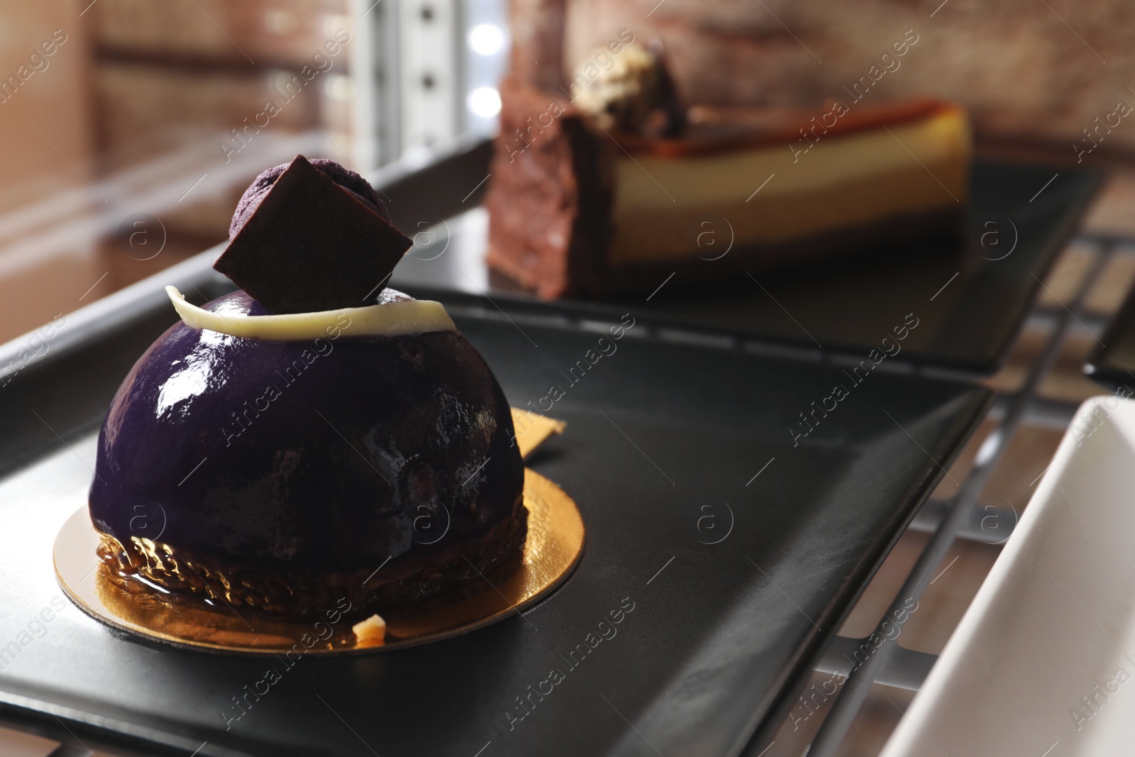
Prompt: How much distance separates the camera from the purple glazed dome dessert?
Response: About 290 mm

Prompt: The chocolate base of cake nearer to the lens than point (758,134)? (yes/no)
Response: Yes

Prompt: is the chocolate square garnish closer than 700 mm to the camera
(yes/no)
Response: Yes

